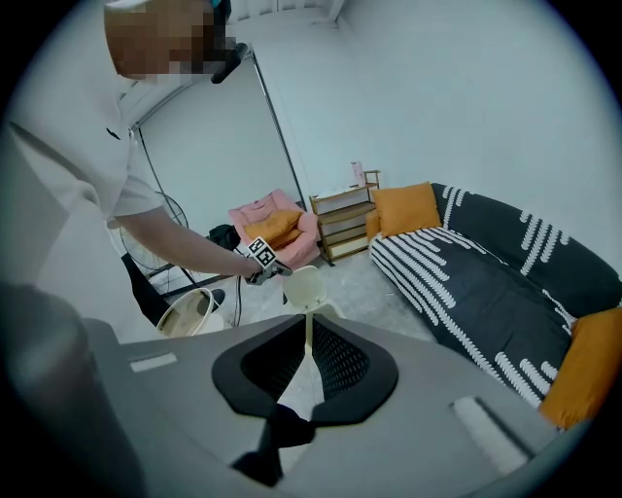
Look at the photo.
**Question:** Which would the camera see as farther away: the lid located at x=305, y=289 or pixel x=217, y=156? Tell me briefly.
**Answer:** It would be pixel x=217, y=156.

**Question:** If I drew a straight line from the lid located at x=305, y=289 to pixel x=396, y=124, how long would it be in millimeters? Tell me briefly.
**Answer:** ~1613 mm

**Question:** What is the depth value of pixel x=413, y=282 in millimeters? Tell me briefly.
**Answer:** About 694 mm from the camera.

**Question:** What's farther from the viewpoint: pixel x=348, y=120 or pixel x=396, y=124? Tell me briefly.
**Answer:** That would be pixel x=348, y=120.

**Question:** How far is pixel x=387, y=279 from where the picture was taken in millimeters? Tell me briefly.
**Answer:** Pixel x=387, y=279 sits about 1153 mm away.

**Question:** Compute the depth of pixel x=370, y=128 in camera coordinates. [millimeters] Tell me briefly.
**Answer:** About 1276 mm from the camera.

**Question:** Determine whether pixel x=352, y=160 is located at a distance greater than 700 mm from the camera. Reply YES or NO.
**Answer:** YES

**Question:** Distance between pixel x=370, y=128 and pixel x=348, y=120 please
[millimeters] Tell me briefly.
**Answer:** That's roughly 263 mm.

